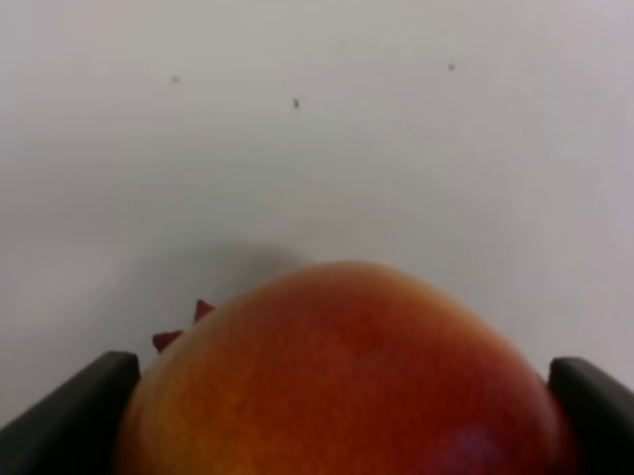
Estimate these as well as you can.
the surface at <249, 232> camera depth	152 mm
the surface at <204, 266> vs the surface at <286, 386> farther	the surface at <204, 266>
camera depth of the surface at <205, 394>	88 mm
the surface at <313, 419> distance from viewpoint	86 mm
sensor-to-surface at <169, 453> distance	87 mm
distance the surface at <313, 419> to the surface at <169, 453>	20 mm
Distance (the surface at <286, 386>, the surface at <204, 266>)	71 mm
